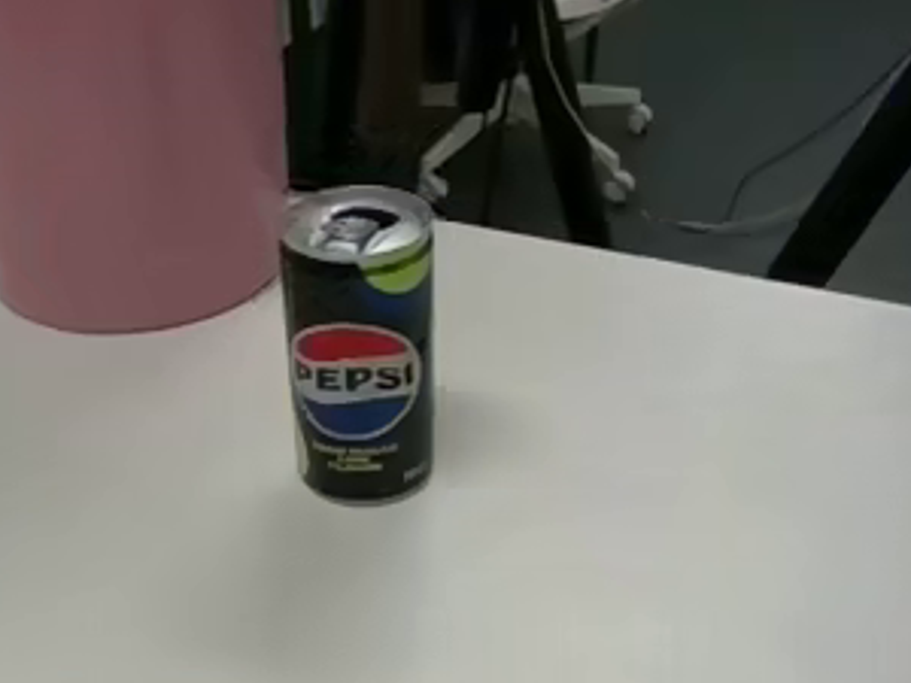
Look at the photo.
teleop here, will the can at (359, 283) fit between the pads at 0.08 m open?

Yes.

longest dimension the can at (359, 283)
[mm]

113 mm.

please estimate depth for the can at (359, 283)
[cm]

38.3 cm.

